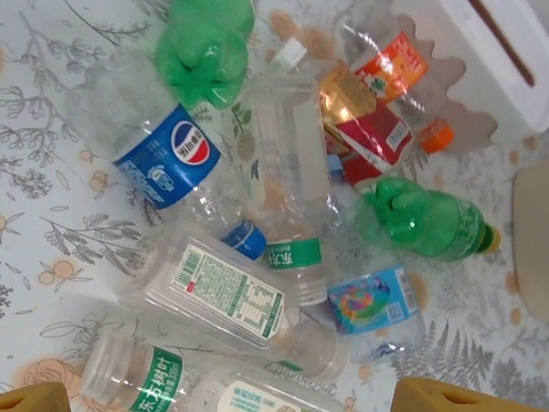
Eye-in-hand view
Sorting the image centre and the blue label near 176,157 by x descending, which comes first, the object or the centre?
Answer: the centre
In a y-up frame laid over the photo, is the y component of the offset vector from the white label near 210,281 toward the blue label near 176,157 positive or negative?
Answer: positive
